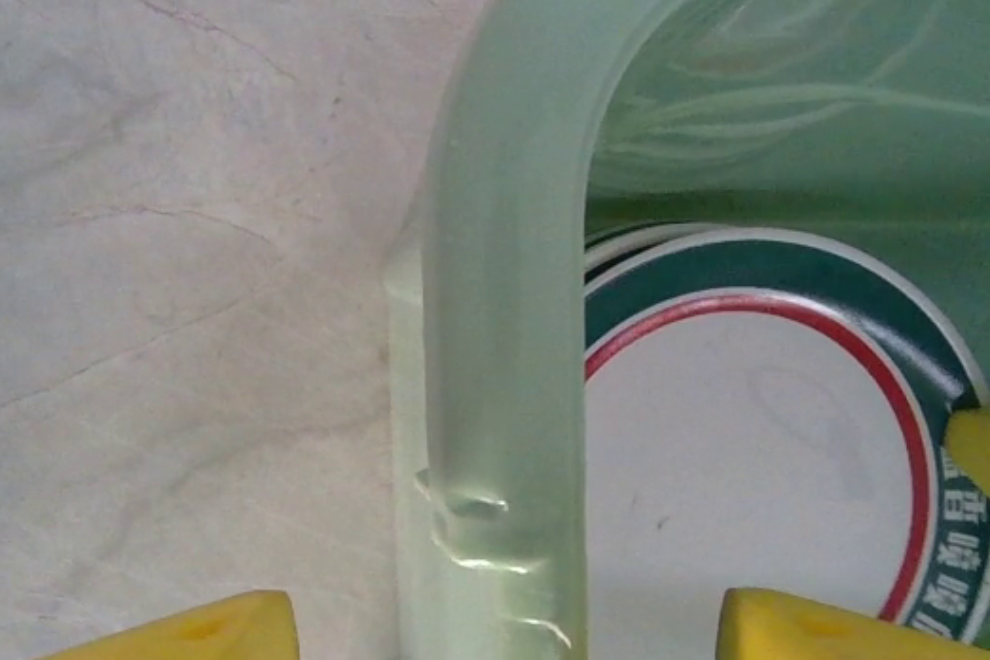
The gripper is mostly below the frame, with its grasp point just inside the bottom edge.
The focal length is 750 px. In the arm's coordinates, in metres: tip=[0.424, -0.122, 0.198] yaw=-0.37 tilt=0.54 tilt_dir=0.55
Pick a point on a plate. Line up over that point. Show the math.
Plate: pixel (774, 387)
Going straight down, the gripper lands at: (507, 629)
Gap right in the picture ≈ 0.137 m
Gap up in the picture ≈ 0.015 m
Picture right, in the arm's axes = (cos(yaw), sin(yaw)) = (cos(-0.37), sin(-0.37)) = (0.932, -0.362)
Picture up, in the arm's axes = (-sin(yaw), cos(yaw)) = (0.362, 0.932)
Move = gap right × picture right + gap up × picture up = 0.137 × (0.932, -0.362) + 0.015 × (0.362, 0.932) = (0.133, -0.036) m
New position = tip + move = (0.424, -0.122) + (0.133, -0.036) = (0.557, -0.158) m
Distance to move = √(0.133² + (-0.036)²) = 0.138 m
Lined up before the move (within 0.02 m)? 0.138 ≥ 0.02, so no
